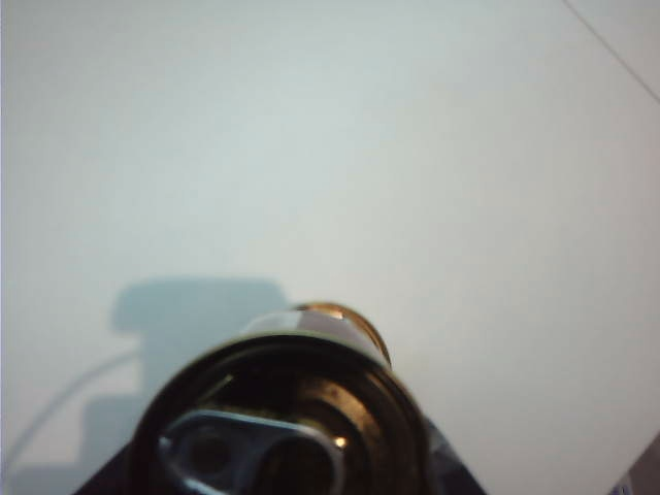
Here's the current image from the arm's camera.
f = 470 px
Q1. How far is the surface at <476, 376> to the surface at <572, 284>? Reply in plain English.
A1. Around 8.4 cm, point to point.

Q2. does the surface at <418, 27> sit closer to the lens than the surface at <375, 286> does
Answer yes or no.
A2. No.

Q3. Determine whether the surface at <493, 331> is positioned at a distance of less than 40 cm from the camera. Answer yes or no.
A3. Yes.

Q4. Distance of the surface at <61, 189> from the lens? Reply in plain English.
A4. Looks like 24.9 cm.

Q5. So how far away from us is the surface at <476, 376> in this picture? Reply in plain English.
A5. 25.7 cm from the camera.

